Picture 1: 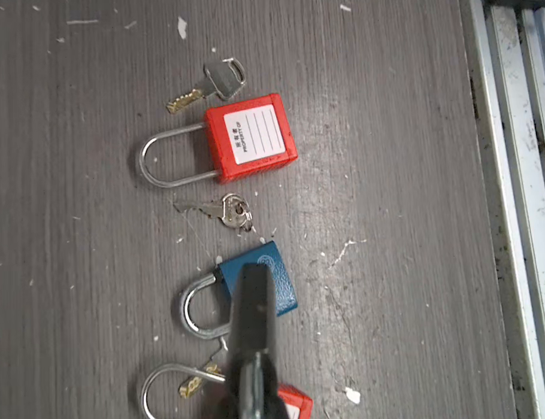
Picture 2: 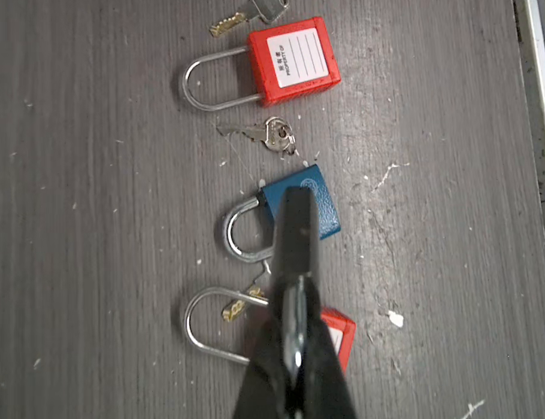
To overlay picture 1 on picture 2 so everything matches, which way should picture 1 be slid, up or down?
Up

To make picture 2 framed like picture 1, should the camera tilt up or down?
Up

